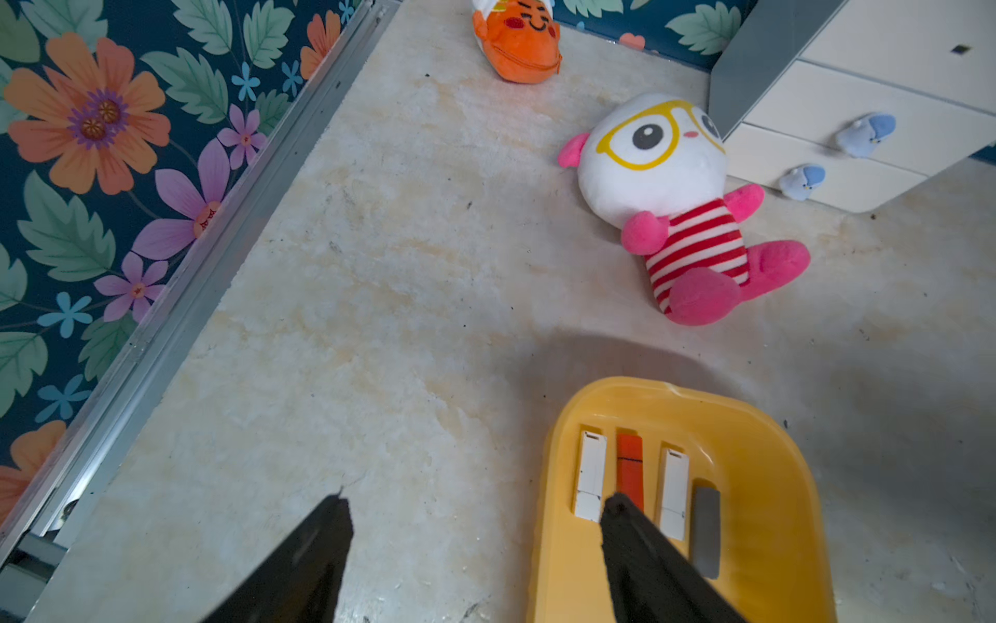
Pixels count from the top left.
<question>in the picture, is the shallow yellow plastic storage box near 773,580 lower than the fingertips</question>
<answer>yes</answer>
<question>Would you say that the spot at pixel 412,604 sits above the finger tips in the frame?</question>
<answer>no</answer>
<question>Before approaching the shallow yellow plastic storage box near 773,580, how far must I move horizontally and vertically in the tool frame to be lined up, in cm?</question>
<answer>right by 18.0 cm and down by 14.9 cm</answer>
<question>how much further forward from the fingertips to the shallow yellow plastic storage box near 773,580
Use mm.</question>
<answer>61 mm</answer>
